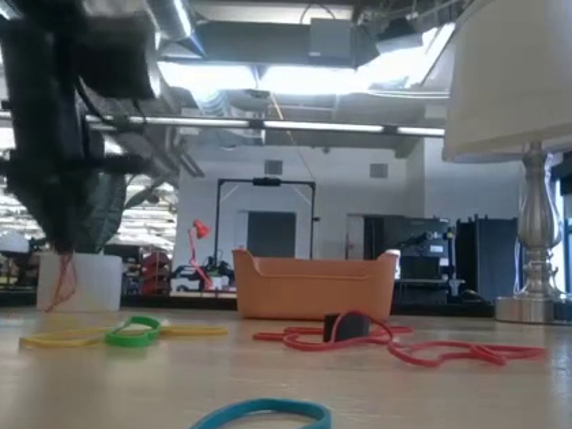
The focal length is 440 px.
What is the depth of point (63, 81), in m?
0.401
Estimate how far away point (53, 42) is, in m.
0.390
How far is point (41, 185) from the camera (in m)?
0.427
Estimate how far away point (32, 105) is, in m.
0.390
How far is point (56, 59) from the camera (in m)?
0.394
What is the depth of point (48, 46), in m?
0.388
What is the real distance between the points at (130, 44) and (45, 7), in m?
0.089
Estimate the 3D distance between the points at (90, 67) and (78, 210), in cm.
13.9
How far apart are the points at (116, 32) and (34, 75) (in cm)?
8.0
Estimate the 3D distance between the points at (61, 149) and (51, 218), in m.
0.073
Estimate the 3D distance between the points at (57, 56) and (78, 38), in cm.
2.6
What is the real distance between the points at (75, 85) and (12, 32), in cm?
6.0
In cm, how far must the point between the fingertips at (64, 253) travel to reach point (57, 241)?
1.9
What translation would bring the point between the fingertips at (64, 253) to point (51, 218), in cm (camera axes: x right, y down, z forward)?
-0.4, -3.5, -1.8
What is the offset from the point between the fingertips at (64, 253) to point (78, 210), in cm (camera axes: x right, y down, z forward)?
1.4, -4.4, -0.1
